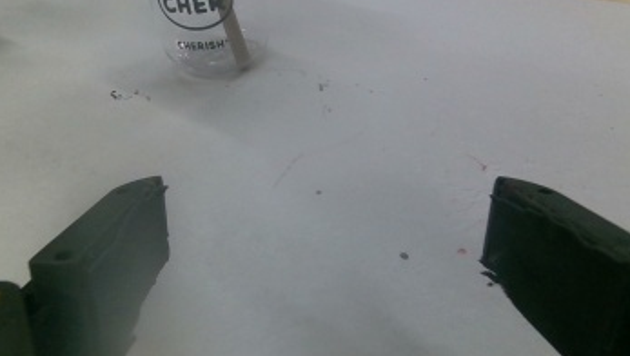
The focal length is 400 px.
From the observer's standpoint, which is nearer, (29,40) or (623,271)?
(623,271)

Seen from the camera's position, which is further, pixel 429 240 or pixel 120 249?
pixel 429 240

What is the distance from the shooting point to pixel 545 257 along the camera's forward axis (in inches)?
3.13

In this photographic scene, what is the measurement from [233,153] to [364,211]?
0.241 ft

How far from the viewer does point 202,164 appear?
19.3 centimetres

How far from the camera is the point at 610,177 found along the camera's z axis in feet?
0.59

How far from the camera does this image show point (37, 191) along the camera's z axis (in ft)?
0.60

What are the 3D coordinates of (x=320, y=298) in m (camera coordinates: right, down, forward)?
(0.002, 0.043, 0.141)

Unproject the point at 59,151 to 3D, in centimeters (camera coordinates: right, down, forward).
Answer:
(-13.8, -1.4, 20.3)

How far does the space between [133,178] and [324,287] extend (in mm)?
108

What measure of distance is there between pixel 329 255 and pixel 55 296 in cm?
10.4

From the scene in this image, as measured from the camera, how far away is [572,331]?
7.5cm

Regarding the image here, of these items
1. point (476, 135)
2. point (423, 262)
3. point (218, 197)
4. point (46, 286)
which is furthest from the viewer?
point (476, 135)

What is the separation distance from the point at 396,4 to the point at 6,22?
345 millimetres

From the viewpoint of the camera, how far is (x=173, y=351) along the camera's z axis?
12.8cm

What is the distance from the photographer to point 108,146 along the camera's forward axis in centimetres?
20.5

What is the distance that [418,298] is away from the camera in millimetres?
140

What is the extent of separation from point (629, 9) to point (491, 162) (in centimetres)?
21.5

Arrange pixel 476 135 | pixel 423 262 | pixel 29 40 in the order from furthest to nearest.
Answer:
pixel 29 40
pixel 476 135
pixel 423 262

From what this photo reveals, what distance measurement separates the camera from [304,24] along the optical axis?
0.30m

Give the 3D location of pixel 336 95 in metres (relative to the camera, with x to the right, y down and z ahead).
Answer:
(0.012, -0.049, 0.233)

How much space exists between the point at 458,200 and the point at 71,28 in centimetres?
33.5
